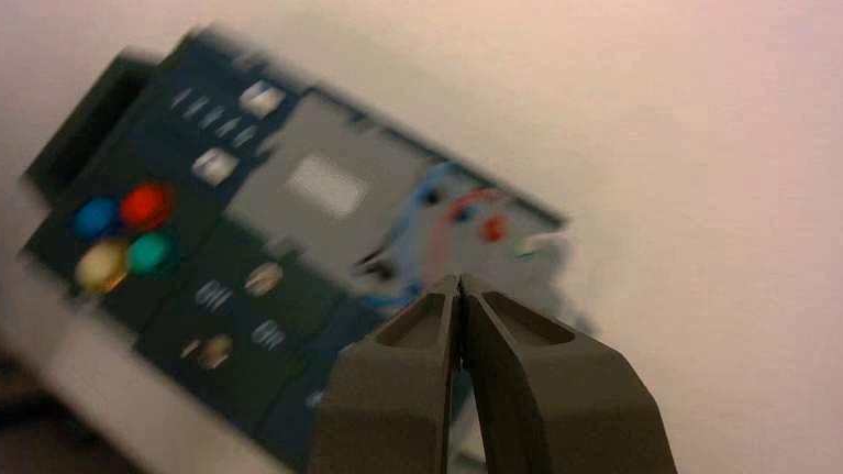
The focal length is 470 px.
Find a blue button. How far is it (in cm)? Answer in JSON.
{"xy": [97, 216], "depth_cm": 31.0}
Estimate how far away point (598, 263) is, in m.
0.372
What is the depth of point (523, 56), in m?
0.415
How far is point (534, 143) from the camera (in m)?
0.397
